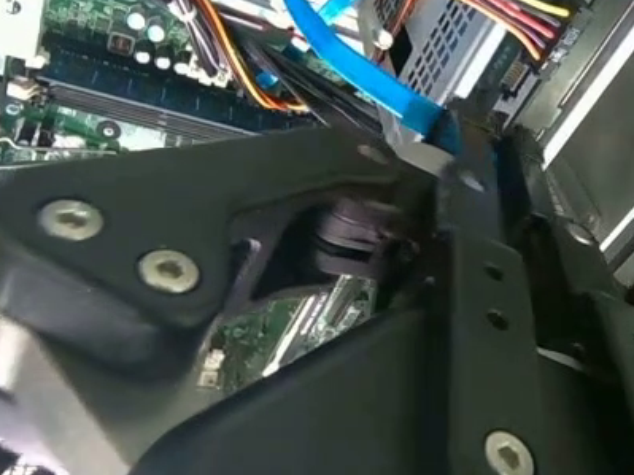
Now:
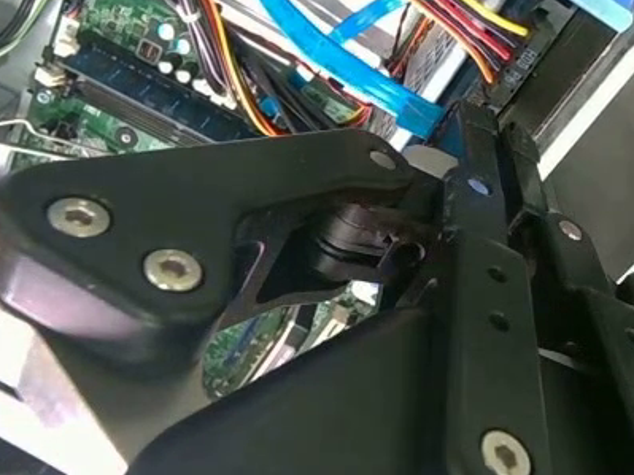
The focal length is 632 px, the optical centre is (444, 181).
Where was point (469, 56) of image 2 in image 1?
[512, 36]
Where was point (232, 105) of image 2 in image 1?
[223, 83]
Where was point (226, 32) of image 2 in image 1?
[222, 21]
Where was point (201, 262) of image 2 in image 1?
on the gripper
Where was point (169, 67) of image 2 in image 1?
[146, 57]
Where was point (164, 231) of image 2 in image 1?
on the gripper
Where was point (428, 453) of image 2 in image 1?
on the gripper
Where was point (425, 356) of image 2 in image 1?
on the gripper
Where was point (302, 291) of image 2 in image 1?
on the gripper
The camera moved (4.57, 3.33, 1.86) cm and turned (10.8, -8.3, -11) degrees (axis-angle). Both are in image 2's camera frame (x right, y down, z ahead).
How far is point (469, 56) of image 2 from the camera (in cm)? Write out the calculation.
In image 1: (512, 36)
Lens distortion: small
Corrected for the turn = (512, 36) rotated by (-10.8, 8.3, 11) degrees = (619, 179)
Shift in x = 619 − 469 = 150 px
Pixels from centre = 619 − 444 = 175 px
Depth = (focal length × move right − pixels from centre × move ahead) ÷ shift = (632 × 4.57 − 175 × 1.86) ÷ 150 = (2888.24 − 325.5) ÷ 150 = 2562.74 ÷ 150 = 17.1 cm
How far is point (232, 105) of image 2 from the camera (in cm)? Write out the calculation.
In image 1: (223, 83)
Lens distortion: small
Corrected for the turn = (223, 83) rotated by (-10.8, 8.3, 11) degrees = (334, 174)
Shift in x = 334 − 232 = 102 px
Pixels from centre = 334 − 444 = -110 px
Depth = (focal length × move right − pixels from centre × move ahead) ÷ shift = (632 × 4.57 − (-110) × 1.86) ÷ 102 = (2888.24 − (-204.6)) ÷ 102 = 3092.84 ÷ 102 = 30.3 cm
